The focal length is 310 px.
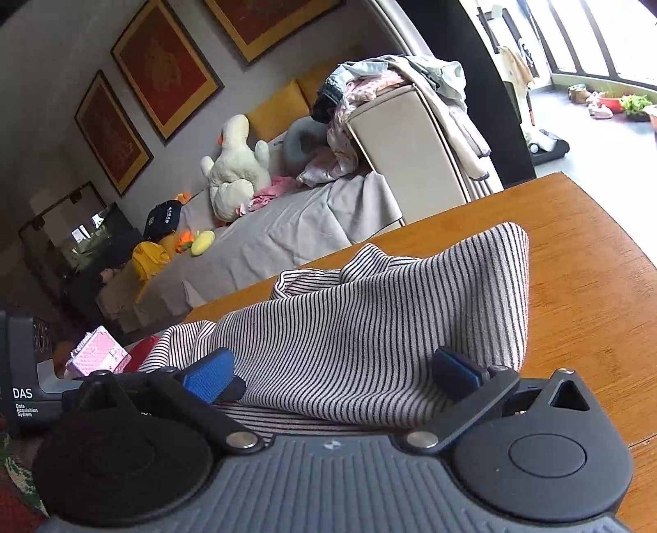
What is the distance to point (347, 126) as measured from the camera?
2.858ft

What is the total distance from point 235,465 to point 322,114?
1049mm

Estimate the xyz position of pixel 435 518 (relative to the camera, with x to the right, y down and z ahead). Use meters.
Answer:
(0.017, 0.040, 0.036)

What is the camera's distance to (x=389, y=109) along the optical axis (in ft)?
2.487

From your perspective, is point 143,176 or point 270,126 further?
point 143,176

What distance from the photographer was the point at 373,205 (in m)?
0.918

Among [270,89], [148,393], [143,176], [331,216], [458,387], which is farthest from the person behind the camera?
[143,176]

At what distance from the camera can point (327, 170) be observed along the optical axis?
1.049m

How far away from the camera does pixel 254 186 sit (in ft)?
5.024

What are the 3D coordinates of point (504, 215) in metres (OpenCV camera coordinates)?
(0.153, -0.056, 0.238)

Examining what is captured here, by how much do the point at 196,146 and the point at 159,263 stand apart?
846 mm

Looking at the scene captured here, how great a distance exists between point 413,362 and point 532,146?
1.753m

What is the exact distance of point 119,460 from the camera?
0.135ft

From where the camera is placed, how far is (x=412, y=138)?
2.591ft

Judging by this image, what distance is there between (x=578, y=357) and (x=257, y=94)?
6.309 ft

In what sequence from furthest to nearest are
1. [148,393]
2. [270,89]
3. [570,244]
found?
[270,89] → [570,244] → [148,393]

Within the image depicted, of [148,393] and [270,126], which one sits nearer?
[148,393]

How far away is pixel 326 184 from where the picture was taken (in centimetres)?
109.4

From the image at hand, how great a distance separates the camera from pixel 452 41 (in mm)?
901

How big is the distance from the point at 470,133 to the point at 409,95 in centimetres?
39.5

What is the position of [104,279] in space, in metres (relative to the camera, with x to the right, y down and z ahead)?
(-1.862, 0.010, 1.982)

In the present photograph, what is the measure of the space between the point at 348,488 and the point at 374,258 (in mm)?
199

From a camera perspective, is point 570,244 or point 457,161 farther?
point 457,161
